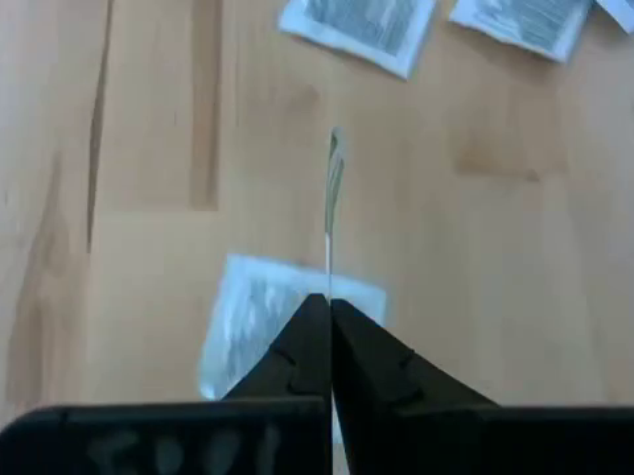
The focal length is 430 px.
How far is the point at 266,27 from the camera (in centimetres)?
16.9

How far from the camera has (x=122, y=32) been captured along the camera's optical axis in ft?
0.533

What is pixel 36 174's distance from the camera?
146mm

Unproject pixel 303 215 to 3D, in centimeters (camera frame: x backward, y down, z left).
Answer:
(-15.2, -0.8, 0.5)

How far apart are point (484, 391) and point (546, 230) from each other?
0.063m

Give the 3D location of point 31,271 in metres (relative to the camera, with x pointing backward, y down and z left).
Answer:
(-0.137, 0.011, 0.096)

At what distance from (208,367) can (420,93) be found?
12.8 centimetres

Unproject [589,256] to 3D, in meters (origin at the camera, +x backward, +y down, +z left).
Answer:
(-0.159, 0.007, -0.098)

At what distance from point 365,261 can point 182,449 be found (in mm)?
118

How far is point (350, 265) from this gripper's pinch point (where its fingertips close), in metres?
0.041

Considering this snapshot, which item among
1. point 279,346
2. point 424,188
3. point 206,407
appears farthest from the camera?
point 424,188

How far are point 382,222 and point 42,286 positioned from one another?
0.118m

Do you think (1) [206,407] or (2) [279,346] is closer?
(1) [206,407]

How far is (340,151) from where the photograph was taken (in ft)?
0.523

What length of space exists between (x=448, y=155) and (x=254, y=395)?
130mm

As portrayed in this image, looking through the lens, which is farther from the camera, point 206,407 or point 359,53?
point 359,53

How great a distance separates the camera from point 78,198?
0.476 ft

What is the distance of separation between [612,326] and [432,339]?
0.065 m

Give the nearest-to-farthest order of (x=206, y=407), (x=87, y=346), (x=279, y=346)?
(x=206, y=407)
(x=279, y=346)
(x=87, y=346)

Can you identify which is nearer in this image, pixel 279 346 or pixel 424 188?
pixel 279 346

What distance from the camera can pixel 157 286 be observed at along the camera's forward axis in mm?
141

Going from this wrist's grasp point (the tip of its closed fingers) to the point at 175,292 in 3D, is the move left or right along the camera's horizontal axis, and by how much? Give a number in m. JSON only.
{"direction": "left", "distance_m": 0.052}

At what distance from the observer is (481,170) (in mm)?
163

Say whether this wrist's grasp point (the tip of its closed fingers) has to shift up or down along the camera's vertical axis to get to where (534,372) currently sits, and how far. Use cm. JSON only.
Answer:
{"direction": "down", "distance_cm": 2.6}

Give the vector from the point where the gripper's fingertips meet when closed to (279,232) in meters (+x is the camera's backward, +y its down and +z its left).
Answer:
(-0.040, -0.021, 0.018)

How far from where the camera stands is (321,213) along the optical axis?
153 millimetres

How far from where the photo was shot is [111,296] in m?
0.138
